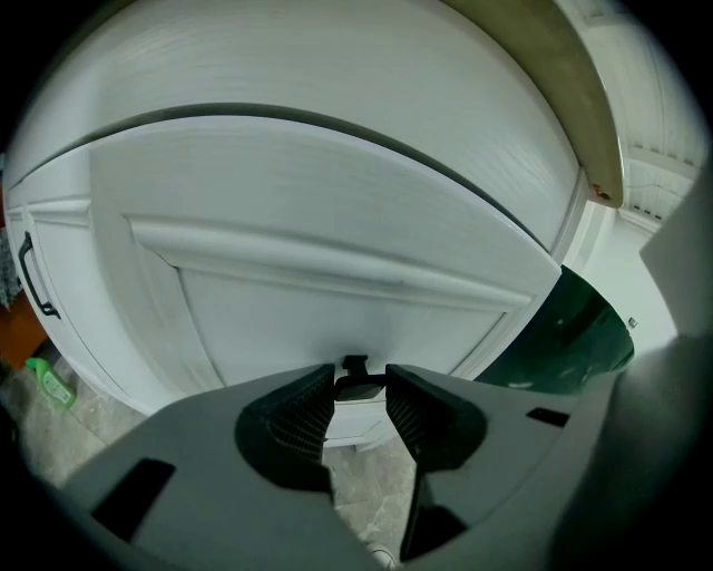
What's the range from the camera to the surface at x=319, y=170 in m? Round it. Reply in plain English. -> Close to 0.05 meters.
